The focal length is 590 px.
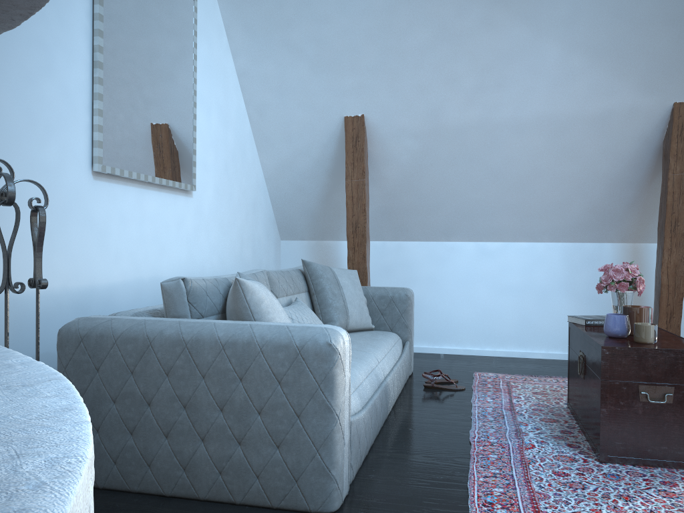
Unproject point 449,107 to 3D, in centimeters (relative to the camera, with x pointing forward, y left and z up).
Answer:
(420, -76, 106)

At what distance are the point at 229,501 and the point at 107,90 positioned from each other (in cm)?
192

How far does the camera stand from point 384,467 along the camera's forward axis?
7.87ft

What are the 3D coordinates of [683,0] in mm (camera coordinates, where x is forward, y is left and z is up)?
(3489, -2012, 1509)

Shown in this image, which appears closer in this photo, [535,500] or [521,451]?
[535,500]

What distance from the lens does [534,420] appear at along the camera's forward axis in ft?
10.1

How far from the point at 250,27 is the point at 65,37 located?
5.76 feet

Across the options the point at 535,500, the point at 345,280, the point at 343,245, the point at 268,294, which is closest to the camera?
the point at 535,500

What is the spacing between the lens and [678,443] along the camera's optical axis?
2.41 meters

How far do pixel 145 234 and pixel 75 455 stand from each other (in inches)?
104

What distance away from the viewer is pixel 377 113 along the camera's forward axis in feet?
14.2

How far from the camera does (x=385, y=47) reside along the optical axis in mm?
3995

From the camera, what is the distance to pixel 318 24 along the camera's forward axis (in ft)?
13.0

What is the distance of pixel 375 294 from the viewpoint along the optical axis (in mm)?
4114

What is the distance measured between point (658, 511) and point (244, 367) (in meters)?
1.49

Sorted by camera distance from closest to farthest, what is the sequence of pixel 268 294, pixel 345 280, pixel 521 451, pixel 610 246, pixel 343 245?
pixel 268 294 < pixel 521 451 < pixel 345 280 < pixel 610 246 < pixel 343 245

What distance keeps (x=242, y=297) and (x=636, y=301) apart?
3643 millimetres

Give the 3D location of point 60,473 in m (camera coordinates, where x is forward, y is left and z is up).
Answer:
(0.60, 0.28, -0.22)

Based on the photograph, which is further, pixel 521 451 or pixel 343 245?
pixel 343 245

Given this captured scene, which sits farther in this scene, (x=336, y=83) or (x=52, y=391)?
(x=336, y=83)

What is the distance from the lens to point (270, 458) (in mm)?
1985

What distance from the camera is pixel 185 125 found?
3508 mm

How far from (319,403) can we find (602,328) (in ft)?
5.87
